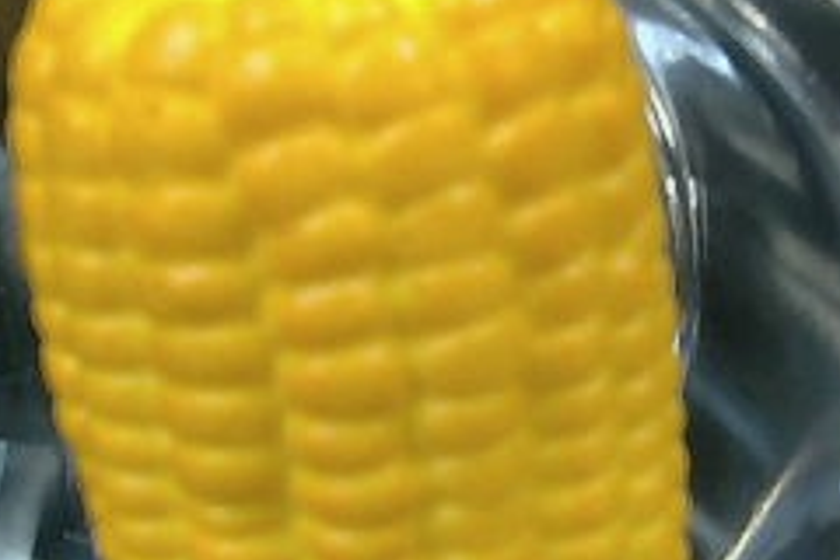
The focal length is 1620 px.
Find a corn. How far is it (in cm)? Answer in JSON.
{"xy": [337, 187], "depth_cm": 10.6}
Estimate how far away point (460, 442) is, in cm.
11.4
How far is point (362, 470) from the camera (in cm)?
11.4
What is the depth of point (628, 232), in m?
0.12
